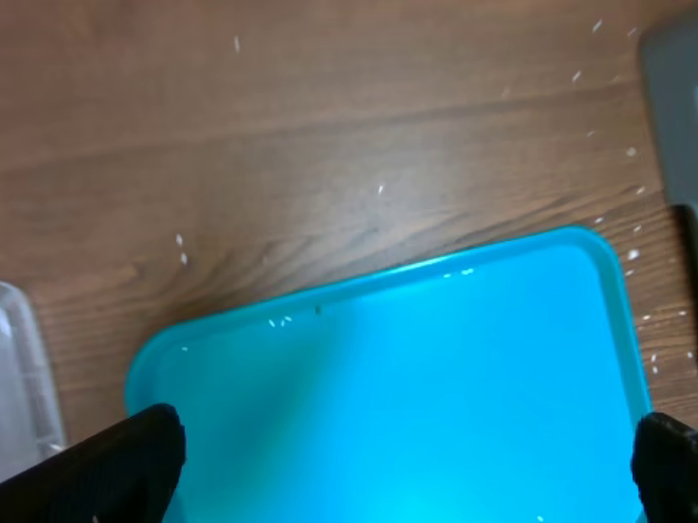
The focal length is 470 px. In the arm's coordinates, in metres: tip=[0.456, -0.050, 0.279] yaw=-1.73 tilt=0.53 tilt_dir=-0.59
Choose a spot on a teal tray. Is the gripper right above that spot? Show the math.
Teal tray: at (419, 392)
Spot straight below the gripper: (324, 311)
Offset right in the picture ≈ 0.077 m
Offset up in the picture ≈ -0.068 m
Picture right, in the arm's axes = (cos(yaw), sin(yaw)) = (cos(-1.73), sin(-1.73)) = (-0.159, -0.987)
Picture up, in the arm's axes = (-sin(yaw), cos(yaw)) = (0.987, -0.159)
Move = offset right × picture right + offset up × picture up = 0.077 × (-0.159, -0.987) + (-0.068) × (0.987, -0.159) = (-0.079, -0.065) m
Target = tip + move = (0.456, -0.050) + (-0.079, -0.065) = (0.377, -0.115) m
Length of the move = √((-0.079)² + (-0.065)²) = 0.102 m
Lined up (within 0.02 m)? 0.102 ≥ 0.02, so no
